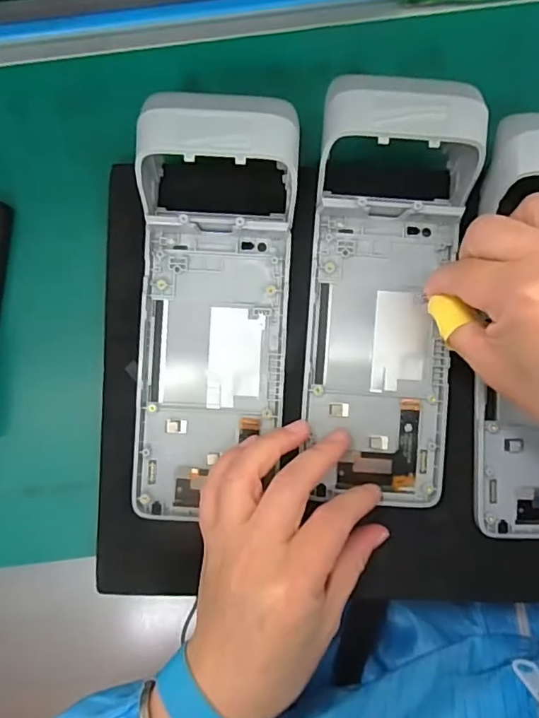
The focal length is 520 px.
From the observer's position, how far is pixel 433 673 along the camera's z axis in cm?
25.4

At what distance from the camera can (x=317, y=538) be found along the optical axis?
0.249m

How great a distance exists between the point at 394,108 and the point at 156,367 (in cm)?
18.0

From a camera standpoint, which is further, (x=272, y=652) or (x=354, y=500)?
(x=354, y=500)

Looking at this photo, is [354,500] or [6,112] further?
[6,112]

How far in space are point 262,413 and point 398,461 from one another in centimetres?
8.1

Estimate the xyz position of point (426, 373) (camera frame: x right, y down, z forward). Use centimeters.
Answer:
(8.8, 0.8, 29.4)

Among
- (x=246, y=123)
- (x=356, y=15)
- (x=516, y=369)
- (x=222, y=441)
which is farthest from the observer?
(x=356, y=15)

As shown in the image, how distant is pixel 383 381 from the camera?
0.294m

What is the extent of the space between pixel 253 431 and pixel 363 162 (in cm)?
19.3

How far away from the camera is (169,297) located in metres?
0.294

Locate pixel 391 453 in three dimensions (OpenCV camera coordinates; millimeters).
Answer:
(68, 53, 291)

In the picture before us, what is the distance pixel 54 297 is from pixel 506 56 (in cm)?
31.3

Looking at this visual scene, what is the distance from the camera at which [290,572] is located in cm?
23.9

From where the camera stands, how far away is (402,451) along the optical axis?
0.291m

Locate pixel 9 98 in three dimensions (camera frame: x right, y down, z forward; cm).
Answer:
(-15.8, -15.8, 31.6)

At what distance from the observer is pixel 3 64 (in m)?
0.321

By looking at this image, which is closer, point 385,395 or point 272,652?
point 272,652

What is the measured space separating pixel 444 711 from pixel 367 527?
0.292 ft

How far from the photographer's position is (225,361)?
294mm

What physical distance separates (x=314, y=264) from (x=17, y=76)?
0.711 feet

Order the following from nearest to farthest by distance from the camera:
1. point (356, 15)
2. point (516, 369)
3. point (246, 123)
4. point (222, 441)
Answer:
point (516, 369) → point (246, 123) → point (222, 441) → point (356, 15)

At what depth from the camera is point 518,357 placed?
22.2 centimetres
